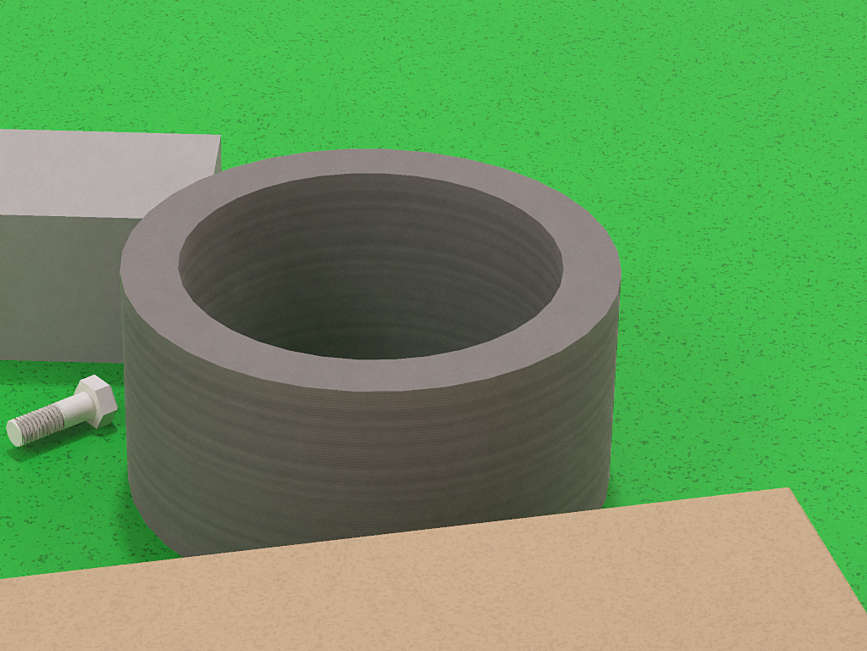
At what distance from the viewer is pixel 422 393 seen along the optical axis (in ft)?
1.76

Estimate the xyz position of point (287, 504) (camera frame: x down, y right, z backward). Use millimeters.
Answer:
(34, -27, -550)

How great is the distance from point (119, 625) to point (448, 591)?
0.06 meters

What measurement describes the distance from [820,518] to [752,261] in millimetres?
107

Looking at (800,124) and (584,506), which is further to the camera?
(800,124)

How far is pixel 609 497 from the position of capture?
23.33 inches

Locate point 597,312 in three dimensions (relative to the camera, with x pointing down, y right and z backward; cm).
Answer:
(-0.3, 3.1, -56.1)

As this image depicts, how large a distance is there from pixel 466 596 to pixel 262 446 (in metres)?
0.06

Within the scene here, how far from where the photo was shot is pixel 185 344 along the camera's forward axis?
54.8 cm

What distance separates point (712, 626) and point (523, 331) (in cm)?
8.4

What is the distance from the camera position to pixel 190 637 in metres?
0.49

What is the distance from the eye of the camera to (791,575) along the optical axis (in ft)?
1.66

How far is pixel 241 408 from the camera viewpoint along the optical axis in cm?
54.3

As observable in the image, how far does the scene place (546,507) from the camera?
564 mm

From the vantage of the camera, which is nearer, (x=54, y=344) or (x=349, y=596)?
(x=349, y=596)

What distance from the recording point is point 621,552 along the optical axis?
512 mm

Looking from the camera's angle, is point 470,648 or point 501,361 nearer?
point 470,648

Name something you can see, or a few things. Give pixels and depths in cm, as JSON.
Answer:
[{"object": "bolt", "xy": [67, 413], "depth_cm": 60.4}]
